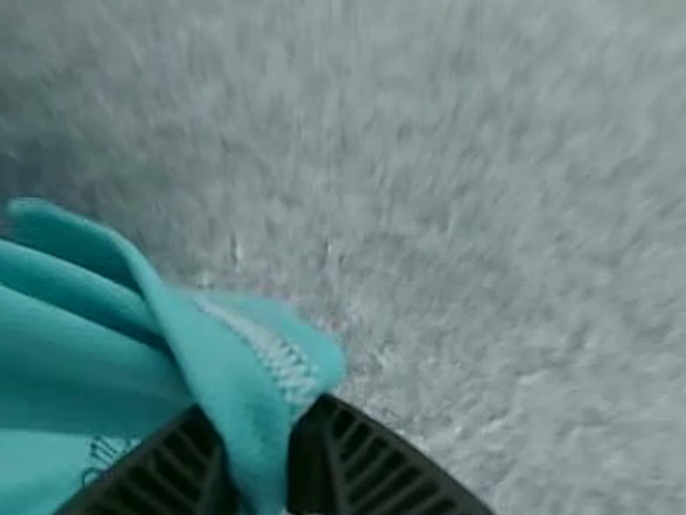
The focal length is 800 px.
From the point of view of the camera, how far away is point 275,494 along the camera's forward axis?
0.122 m

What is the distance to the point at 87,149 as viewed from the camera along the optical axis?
0.290 meters

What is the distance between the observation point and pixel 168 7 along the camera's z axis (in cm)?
30.6

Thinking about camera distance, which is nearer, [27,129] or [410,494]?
[410,494]

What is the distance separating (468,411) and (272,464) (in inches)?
6.22

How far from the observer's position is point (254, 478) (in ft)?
0.389

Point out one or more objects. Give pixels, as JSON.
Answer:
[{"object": "teal shirt", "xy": [69, 344]}]

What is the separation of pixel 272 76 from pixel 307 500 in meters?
0.207

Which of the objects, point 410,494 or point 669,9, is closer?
point 410,494

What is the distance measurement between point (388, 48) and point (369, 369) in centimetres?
12.3

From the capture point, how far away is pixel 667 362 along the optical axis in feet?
0.909

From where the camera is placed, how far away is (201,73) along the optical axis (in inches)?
11.72

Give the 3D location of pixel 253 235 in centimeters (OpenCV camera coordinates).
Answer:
(-3.1, -0.8, 28.0)

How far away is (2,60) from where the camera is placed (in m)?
0.302

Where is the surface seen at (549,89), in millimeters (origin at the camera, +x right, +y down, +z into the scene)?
(78, -64, 303)

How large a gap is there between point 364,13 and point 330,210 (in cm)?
8.3

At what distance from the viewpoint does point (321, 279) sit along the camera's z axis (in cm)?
27.6
